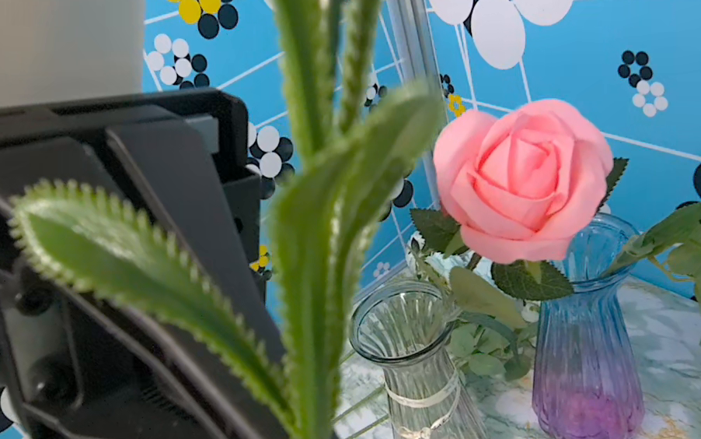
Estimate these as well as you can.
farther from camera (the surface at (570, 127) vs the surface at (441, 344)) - The surface at (441, 344).
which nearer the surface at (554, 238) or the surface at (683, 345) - The surface at (554, 238).
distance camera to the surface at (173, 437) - 9.8cm.
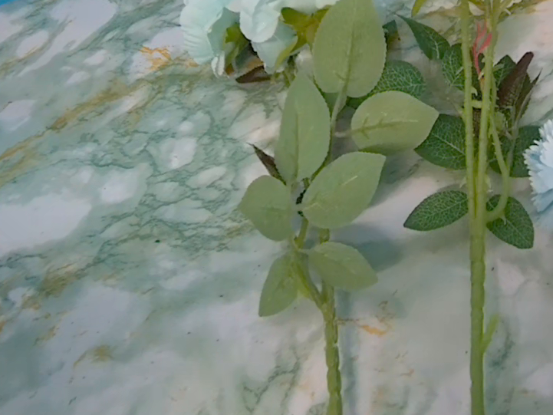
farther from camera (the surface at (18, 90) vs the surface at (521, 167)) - The surface at (18, 90).
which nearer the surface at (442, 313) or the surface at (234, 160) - The surface at (442, 313).
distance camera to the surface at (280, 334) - 25.5cm.
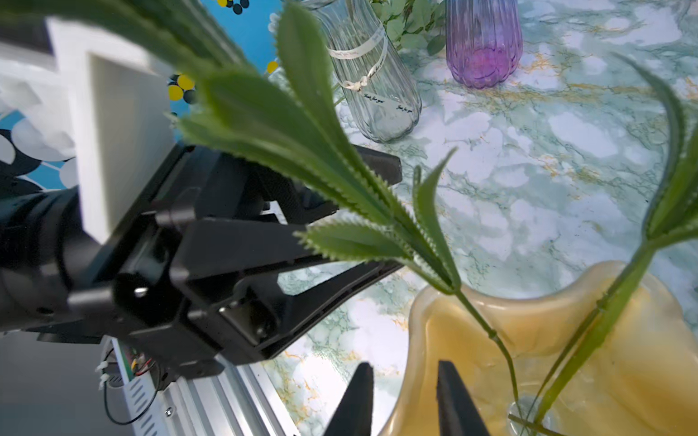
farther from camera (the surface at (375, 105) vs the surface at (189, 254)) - The surface at (375, 105).
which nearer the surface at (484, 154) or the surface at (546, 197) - The surface at (546, 197).
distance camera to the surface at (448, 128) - 41.1cm.
